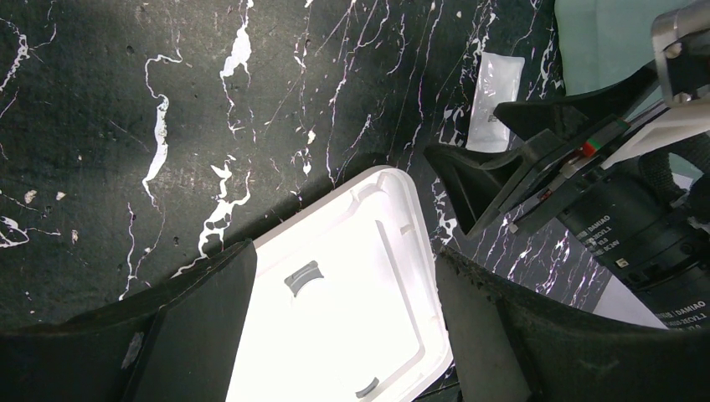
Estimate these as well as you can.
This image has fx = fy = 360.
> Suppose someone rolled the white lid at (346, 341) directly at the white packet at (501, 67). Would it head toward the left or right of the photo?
right
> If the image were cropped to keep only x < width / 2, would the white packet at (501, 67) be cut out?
yes
